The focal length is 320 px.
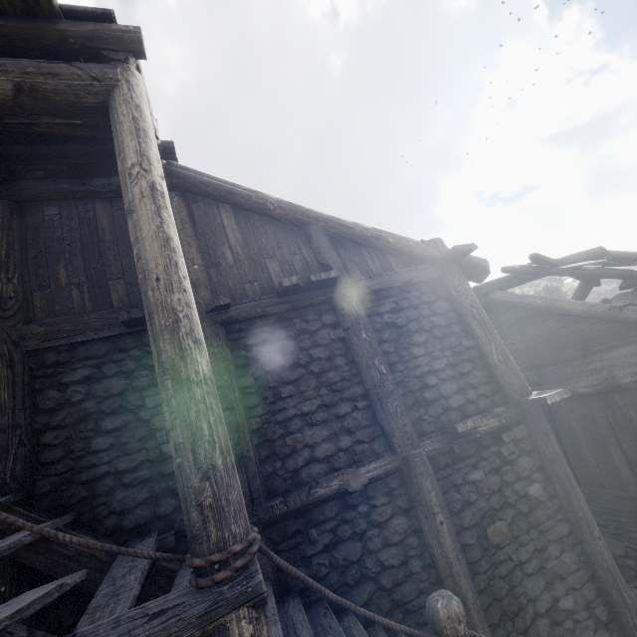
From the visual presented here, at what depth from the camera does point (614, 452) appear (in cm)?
703

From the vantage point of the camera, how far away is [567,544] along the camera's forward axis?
4996 mm

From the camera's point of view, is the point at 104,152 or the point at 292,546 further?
the point at 104,152

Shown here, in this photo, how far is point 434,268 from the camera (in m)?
6.33

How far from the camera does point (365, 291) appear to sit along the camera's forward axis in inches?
227

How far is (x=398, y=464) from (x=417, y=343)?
203 cm

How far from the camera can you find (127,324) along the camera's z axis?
449 cm

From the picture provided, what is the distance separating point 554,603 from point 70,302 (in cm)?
835

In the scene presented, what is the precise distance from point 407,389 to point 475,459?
4.90 ft

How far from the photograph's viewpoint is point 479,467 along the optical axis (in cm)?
504

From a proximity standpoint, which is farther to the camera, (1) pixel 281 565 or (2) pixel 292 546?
(2) pixel 292 546

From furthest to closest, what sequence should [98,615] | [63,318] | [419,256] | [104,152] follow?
[419,256], [104,152], [63,318], [98,615]

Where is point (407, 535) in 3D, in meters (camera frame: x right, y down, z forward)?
(1.25, 3.04, 4.46)

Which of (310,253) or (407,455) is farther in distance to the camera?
(310,253)

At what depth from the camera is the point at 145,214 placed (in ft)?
9.71

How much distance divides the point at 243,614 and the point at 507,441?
15.7 feet

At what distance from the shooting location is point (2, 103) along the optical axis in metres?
3.19

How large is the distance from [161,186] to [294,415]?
342 centimetres

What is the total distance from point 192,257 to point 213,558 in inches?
168

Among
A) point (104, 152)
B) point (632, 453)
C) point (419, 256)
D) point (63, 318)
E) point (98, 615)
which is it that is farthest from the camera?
point (632, 453)

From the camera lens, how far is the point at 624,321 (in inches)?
261

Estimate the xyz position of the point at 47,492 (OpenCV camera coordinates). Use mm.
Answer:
(-3232, 2069, 3795)

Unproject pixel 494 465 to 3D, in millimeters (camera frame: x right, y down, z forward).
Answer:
(2816, 2353, 5105)
